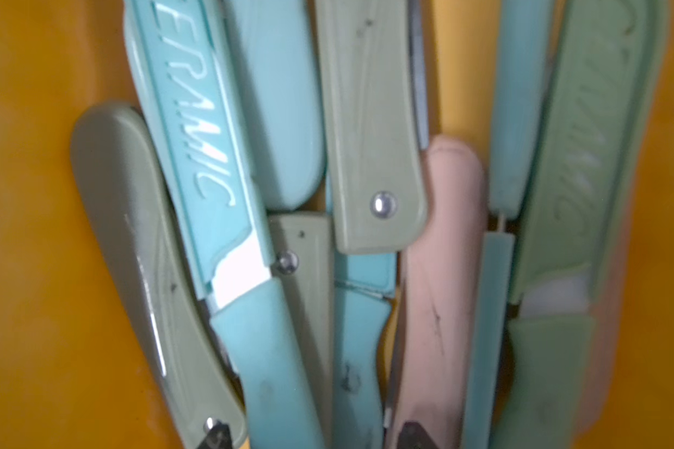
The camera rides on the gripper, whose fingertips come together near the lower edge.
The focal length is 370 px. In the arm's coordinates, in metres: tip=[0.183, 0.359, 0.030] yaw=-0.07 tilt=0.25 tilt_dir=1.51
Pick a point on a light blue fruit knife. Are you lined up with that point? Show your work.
Light blue fruit knife: pixel (178, 51)
Spot straight below the gripper: (308, 447)
Error right in the image ≈ -0.030 m
Error up in the image ≈ 0.090 m
Image right, in the arm's axes = (cos(yaw), sin(yaw)) = (cos(-0.07), sin(-0.07)) = (0.998, -0.070)
Image up, in the arm's axes = (-sin(yaw), cos(yaw)) = (0.070, 0.998)
Move = error right · image right + error up · image up = -0.030 · (0.998, -0.070) + 0.090 · (0.070, 0.998) = (-0.024, 0.092) m
Goal = tip + move = (0.183, 0.359) + (-0.024, 0.092) = (0.159, 0.451) m
Distance to move = √((-0.024)² + 0.092²) = 0.095 m
Lined up (within 0.02 m)? 0.095 ≥ 0.02, so no
